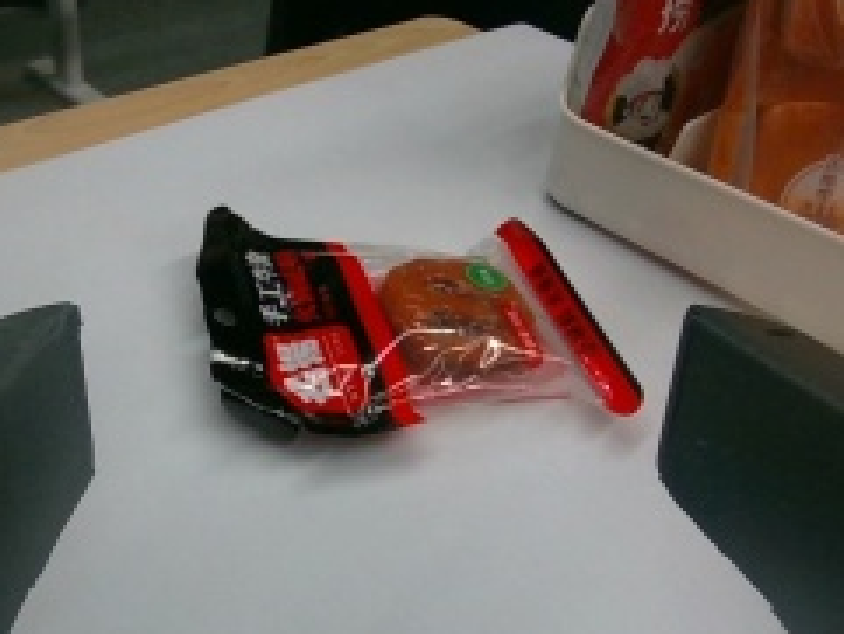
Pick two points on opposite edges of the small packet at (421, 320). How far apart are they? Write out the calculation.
Physical span ≈ 14.9 cm
Endpoints: (208, 320), (593, 320)
Span in the image = 593 − 208 = 385 px
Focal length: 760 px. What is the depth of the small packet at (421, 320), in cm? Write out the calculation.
Depth = focal length × physical span ÷ span in the image = 760 × 14.9 ÷ 385 = 29.4 cm
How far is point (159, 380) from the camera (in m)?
0.269
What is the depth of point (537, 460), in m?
0.266
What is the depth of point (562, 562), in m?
0.237
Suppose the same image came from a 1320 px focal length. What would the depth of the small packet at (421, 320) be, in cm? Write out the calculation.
Depth = focal length × physical span ÷ span in the image = 1320 × 14.9 ÷ 385 = 51.1 cm
